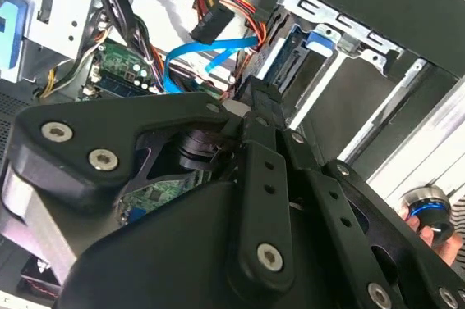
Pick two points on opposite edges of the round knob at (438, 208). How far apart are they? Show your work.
Physical span ≈ 5.1 cm
Opposite edges: (419, 220), (450, 202)
Span in pixels = √((450 - 419)² + (220 - 202)²) = 36 px
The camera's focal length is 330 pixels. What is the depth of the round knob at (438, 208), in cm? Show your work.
Depth = focal length × physical span / span in pixels = 330 × 5.1 / 36 = 46.7 cm
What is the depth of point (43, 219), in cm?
6.7
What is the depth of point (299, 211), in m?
0.092
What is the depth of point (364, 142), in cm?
22.5
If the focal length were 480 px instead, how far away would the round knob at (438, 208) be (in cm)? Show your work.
Depth = focal length × physical span / span in pixels = 480 × 5.1 / 36 = 68.0 cm
